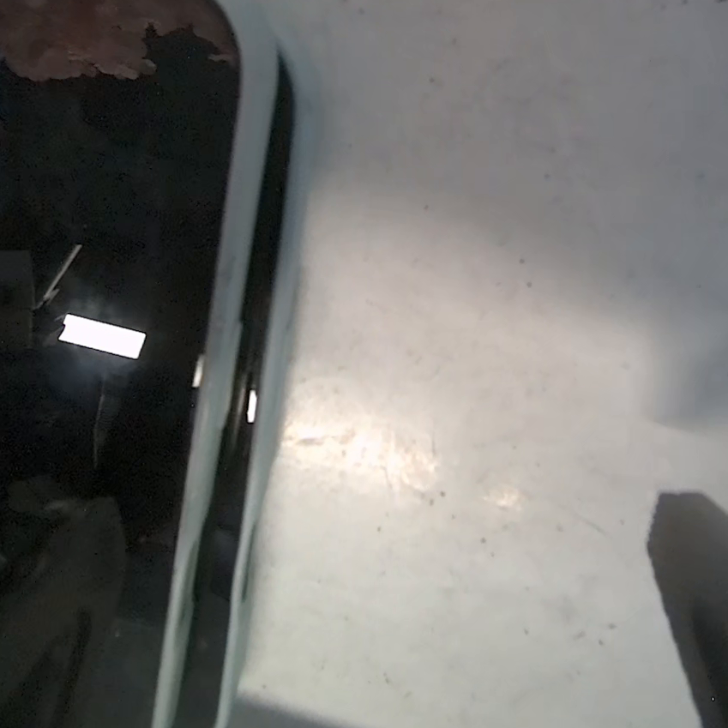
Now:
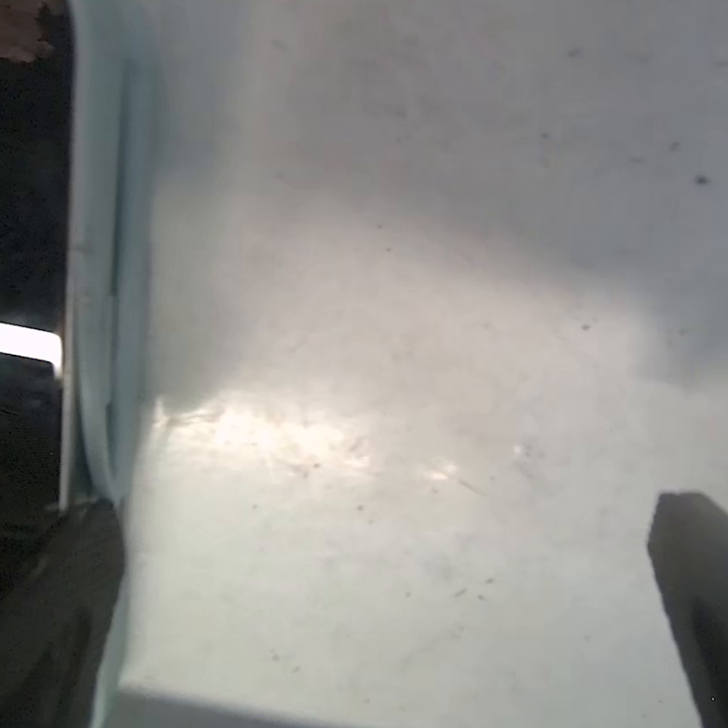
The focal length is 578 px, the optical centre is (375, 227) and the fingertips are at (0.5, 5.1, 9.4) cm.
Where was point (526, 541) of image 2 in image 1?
[652, 589]
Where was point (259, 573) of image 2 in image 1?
[378, 595]
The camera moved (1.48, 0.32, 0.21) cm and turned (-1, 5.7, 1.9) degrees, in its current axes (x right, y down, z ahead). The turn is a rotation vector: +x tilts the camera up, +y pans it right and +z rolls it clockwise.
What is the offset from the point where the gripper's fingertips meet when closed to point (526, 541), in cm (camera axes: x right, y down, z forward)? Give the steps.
Match in image 1: (652, 589)
Lens distortion: small
Corrected for the turn = (652, 589) rotated by (1, -5.7, -1.9) degrees = (593, 553)
Shift in x = 593 - 526 = 67 px
Pixels from centre = 593 - 375 = 218 px
Depth = (focal length * move right - pixels from centre * move ahead) / shift = (578 * 1.48 - 218 * 0.21) / 67 = (855.44 - 45.78) / 67 = 809.66 / 67 = 12.1 cm
Right of the camera ~ 3.2 cm
Down from the camera ~ 6.2 cm
Offset = (right, down, depth) - fingertips = (3.2, 6.2, 12.1) - (0.5, 5.1, 9.4) = (2.7, 1.1, 2.7) cm
Between the fingers? no
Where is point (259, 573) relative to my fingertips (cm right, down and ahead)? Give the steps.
Match in image 1: (378, 595)
Lens distortion: small
Corrected for the turn = (378, 595) rotated by (1, -5.7, -1.9) degrees = (333, 583)
Shift in x = 333 - 259 = 74 px
Pixels from centre = 333 - 375 = -42 px
Depth = (focal length * move right - pixels from centre * move ahead) / shift = (578 * 1.48 - (-42) * 0.21) / 74 = (855.44 - (-8.82)) / 74 = 864.26 / 74 = 11.7 cm
Right of the camera ~ -2.4 cm
Down from the camera ~ 6.6 cm
Offset = (right, down, depth) - fingertips = (-2.4, 6.6, 11.7) - (0.5, 5.1, 9.4) = (-2.9, 1.5, 2.3) cm
Between the fingers? no
